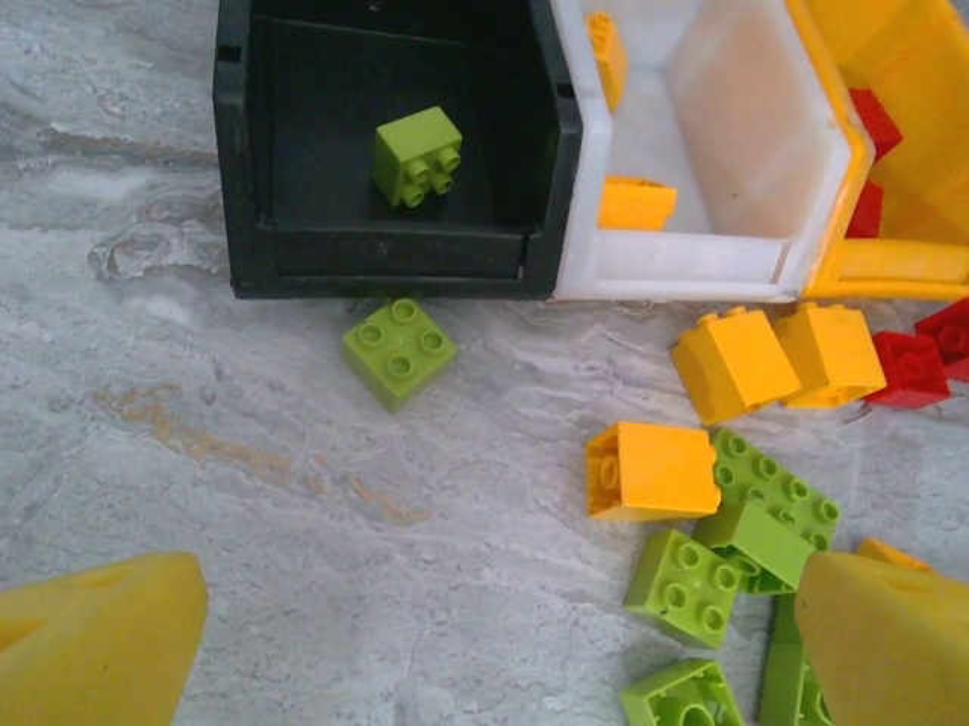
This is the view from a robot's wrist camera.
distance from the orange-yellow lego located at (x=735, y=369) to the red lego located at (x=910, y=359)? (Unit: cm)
Around 11.0 cm

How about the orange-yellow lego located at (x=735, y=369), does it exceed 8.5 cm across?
Nope

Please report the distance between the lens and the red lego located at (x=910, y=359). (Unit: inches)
Around 11.2 in

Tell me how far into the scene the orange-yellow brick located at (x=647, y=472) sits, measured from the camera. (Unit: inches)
Around 8.5 in

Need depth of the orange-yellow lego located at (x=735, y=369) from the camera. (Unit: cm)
Around 24.5 cm

